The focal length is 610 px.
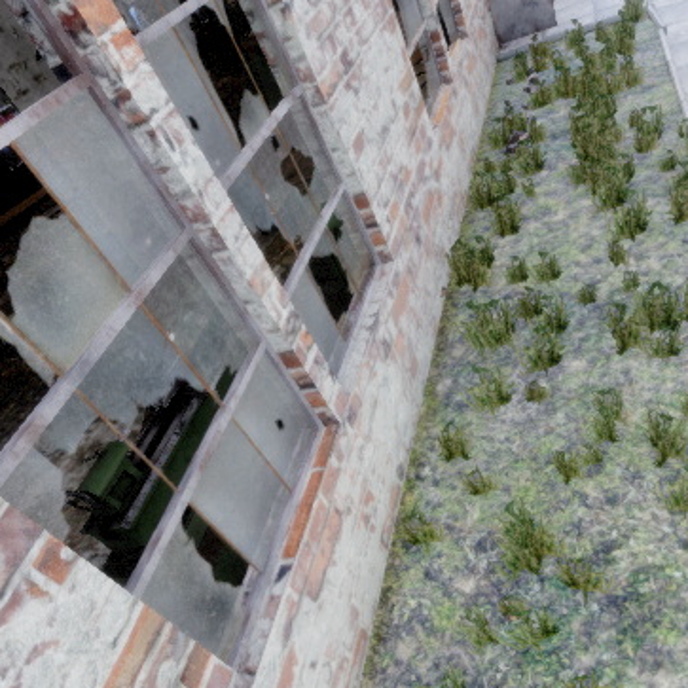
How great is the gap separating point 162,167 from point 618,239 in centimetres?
444

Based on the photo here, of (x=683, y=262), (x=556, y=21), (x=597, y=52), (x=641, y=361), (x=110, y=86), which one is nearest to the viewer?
(x=110, y=86)

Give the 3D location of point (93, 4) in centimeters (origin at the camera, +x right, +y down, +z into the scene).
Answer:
(-103, -141, 288)

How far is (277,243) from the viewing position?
954 centimetres

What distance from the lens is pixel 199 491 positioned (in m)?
4.66

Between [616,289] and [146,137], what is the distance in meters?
4.44

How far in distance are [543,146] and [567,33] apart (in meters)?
3.79

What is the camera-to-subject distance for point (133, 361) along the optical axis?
8.53 m

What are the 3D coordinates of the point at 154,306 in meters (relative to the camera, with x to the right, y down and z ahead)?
(-2.77, -0.51, 9.64)

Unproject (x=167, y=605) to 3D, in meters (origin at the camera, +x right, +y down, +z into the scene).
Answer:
(-1.41, 2.14, 4.94)

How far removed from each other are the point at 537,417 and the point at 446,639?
1985mm

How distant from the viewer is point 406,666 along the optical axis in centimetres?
377

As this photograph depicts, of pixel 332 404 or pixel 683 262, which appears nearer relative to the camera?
pixel 332 404

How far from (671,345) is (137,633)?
4337 mm

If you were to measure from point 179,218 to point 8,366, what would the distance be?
321 inches

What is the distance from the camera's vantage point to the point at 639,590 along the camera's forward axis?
137 inches

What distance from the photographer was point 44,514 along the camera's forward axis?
6657mm

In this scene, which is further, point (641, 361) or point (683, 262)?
point (683, 262)

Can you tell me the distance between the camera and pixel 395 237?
5.69 metres

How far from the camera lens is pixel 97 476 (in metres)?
4.05

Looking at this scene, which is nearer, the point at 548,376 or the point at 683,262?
the point at 548,376

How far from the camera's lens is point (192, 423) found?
474 cm

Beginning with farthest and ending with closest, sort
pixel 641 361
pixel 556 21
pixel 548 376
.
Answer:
1. pixel 556 21
2. pixel 548 376
3. pixel 641 361
